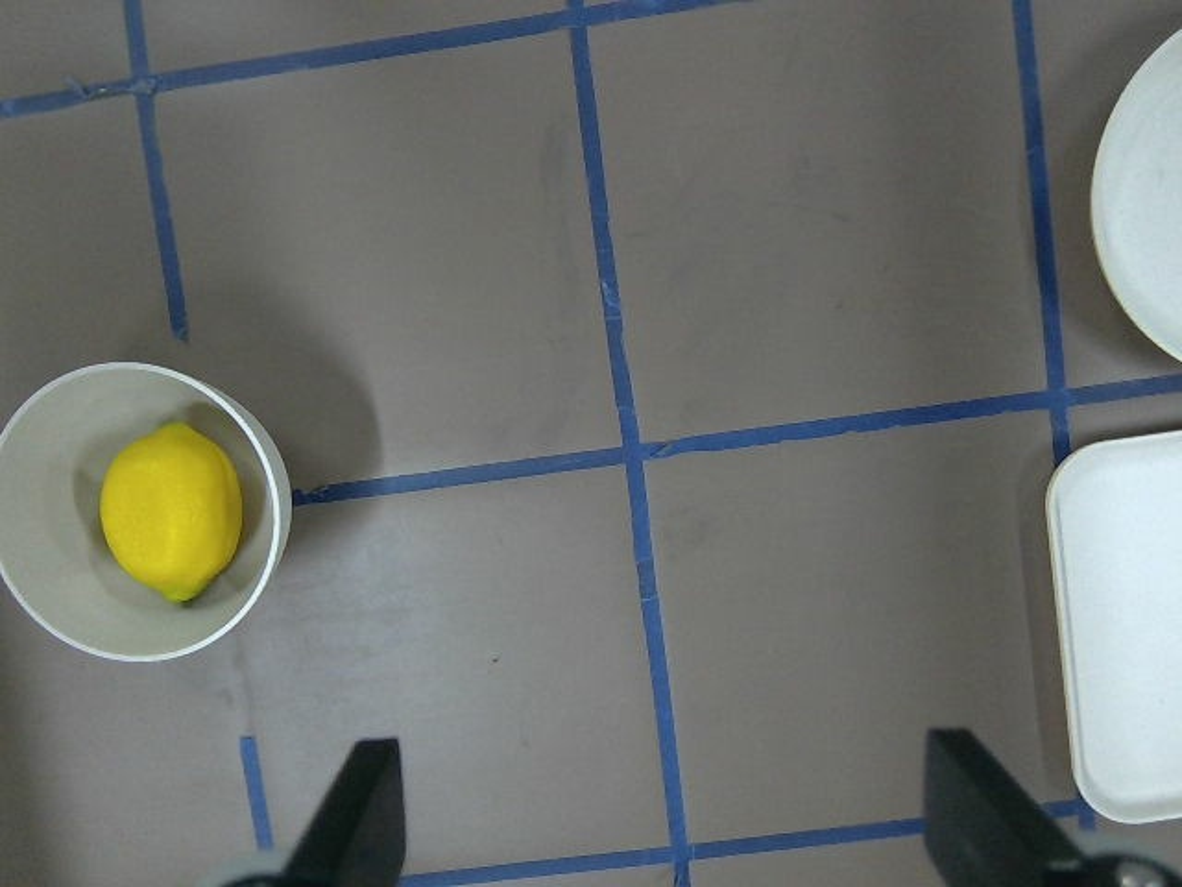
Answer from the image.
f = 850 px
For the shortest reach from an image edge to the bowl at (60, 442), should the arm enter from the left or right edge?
left
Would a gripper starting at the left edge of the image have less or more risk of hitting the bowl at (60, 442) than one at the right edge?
more
